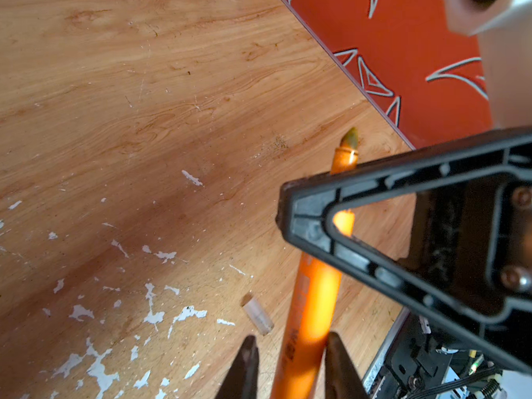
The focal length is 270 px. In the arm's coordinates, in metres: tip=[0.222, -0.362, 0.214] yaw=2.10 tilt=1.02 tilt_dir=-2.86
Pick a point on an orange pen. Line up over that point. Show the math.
Orange pen: at (310, 309)
Going straight down, the gripper lands at: (283, 349)
Offset right in the picture ≈ 0.001 m
Offset up in the picture ≈ 0.010 m
Picture right, in the arm's axes = (cos(yaw), sin(yaw)) = (cos(2.10), sin(2.10)) = (-0.505, 0.863)
Picture up, in the arm's axes = (-sin(yaw), cos(yaw)) = (-0.863, -0.505)
Move = offset right × picture right + offset up × picture up = 0.001 × (-0.505, 0.863) + 0.010 × (-0.863, -0.505) = (-0.009, -0.004) m
Goal = tip + move = (0.222, -0.362) + (-0.009, -0.004) = (0.213, -0.366) m
Length of the move = √((-0.009)² + (-0.004)²) = 0.010 m
Lined up to begin with (within 0.02 m)? 0.010 < 0.02, so yes
